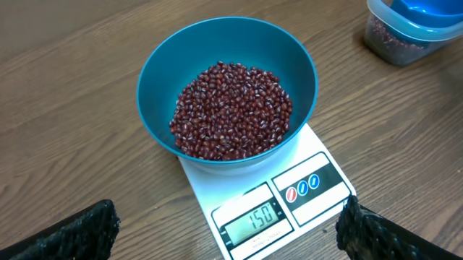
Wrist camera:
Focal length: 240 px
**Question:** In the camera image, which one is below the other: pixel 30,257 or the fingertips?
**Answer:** pixel 30,257

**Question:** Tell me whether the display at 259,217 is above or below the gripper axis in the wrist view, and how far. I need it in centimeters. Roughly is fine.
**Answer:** down by 11 centimetres

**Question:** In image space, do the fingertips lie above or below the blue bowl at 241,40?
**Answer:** below

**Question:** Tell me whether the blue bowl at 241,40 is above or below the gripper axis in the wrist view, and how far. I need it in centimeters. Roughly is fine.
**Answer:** up by 5 centimetres

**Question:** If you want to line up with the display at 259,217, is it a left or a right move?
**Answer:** right

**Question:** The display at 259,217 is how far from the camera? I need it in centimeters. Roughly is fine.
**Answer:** 24 centimetres

